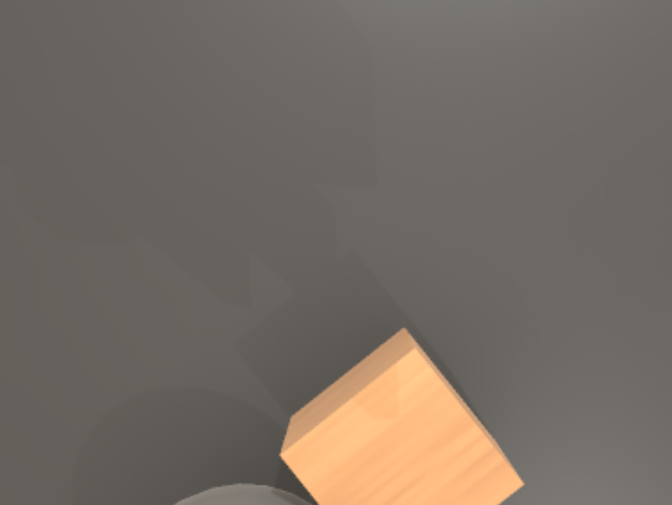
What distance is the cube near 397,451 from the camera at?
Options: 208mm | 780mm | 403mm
208mm
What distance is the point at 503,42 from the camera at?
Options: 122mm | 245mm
245mm
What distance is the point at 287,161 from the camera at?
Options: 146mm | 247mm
247mm
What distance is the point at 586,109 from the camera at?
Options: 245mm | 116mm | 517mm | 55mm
245mm
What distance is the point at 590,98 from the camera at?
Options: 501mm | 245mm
245mm
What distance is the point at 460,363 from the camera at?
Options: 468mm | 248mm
248mm
